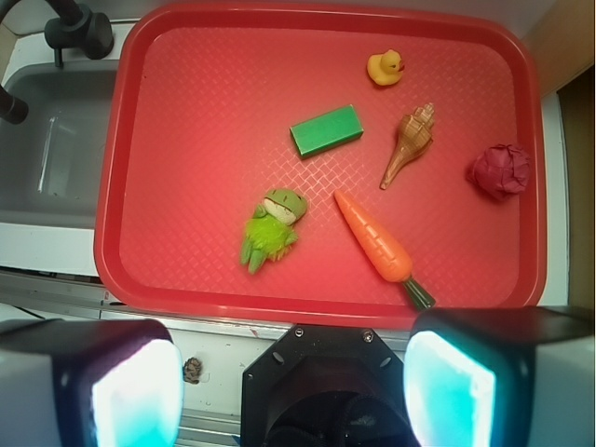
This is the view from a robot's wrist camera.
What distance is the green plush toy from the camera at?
246mm

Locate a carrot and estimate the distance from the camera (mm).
<373, 238>, 257mm

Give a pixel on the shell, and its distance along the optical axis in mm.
<412, 142>, 263mm

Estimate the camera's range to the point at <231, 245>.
279mm

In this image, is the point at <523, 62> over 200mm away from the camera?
yep

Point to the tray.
<107, 168>

